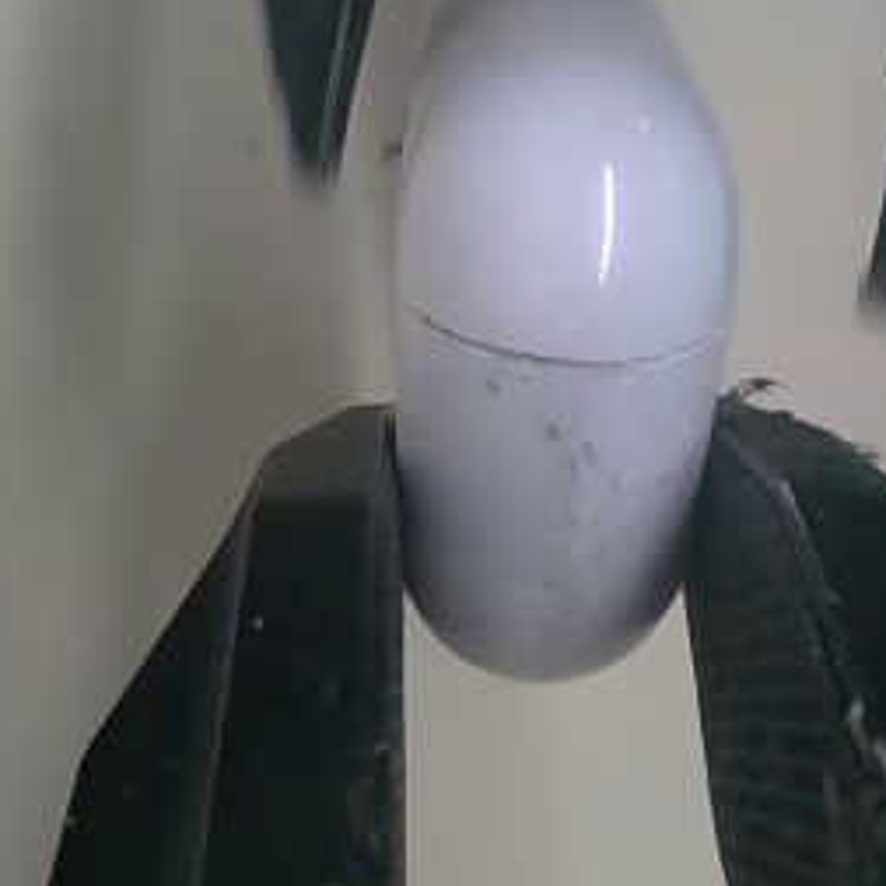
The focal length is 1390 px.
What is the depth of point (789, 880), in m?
0.07
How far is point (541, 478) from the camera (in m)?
0.08
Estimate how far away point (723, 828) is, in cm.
7.8
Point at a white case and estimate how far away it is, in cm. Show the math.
Position in the image: (558, 278)
Opposite edges: (400, 311), (733, 311)
Span in pixels = 733 - 400 = 333 px
Actual span ~ 1.9 cm
Distance from the camera = focal length * actual span / span in pixels = 1390 * 1.9 / 333 = 7.9 cm
